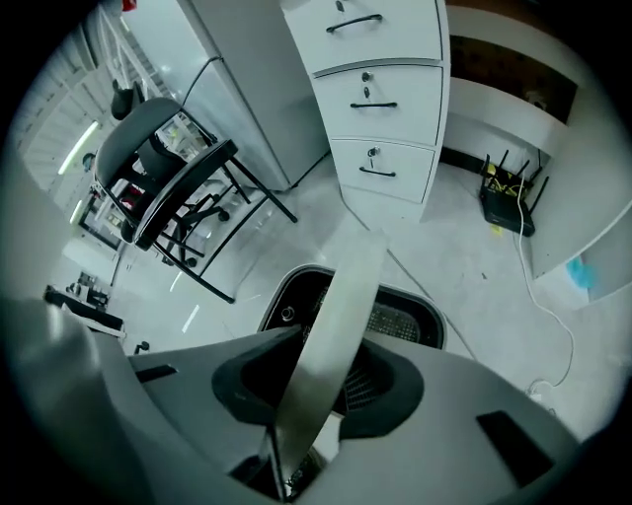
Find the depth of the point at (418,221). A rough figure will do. Roughly 46 centimetres.
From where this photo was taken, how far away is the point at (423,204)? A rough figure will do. Roughly 40 centimetres.
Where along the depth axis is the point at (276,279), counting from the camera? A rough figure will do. Roughly 54 centimetres.
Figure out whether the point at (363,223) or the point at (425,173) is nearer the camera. The point at (425,173).
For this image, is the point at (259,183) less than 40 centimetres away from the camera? No.
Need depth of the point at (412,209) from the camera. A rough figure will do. Roughly 44 centimetres.
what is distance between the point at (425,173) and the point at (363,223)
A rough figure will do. Roughly 27 centimetres.
